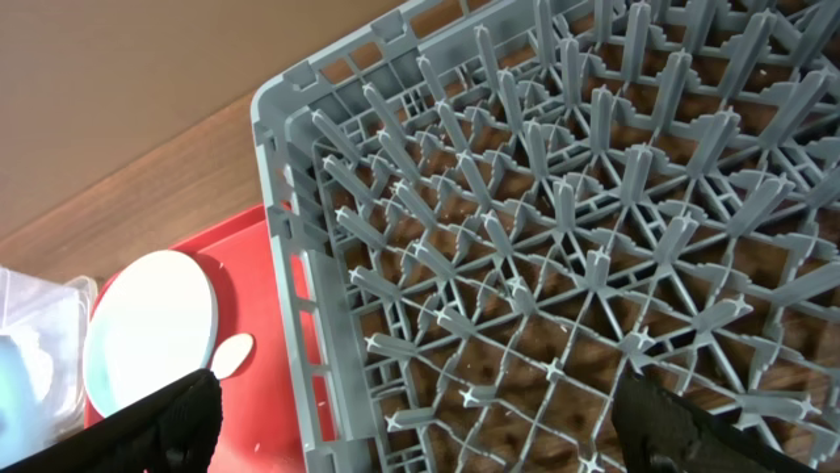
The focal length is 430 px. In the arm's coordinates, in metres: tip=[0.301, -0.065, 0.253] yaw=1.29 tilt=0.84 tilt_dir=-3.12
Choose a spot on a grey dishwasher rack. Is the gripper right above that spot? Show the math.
Grey dishwasher rack: pixel (565, 225)
Spot straight below the gripper: (524, 397)
Gap right in the image ≈ 0.043 m
Gap up in the image ≈ 0.128 m
Image right, in the arm's axes = (cos(yaw), sin(yaw)) = (cos(1.29), sin(1.29)) = (0.277, 0.961)
Image up, in the arm's axes = (-sin(yaw), cos(yaw)) = (-0.961, 0.277)
Move = gap right × image right + gap up × image up = 0.043 × (0.277, 0.961) + 0.128 × (-0.961, 0.277) = (-0.111, 0.077) m
Target = tip + move = (0.301, -0.065) + (-0.111, 0.077) = (0.190, 0.012) m
Distance to move = √((-0.111)² + 0.077²) = 0.135 m
Lined up (within 0.02 m)? 0.135 ≥ 0.02, so no
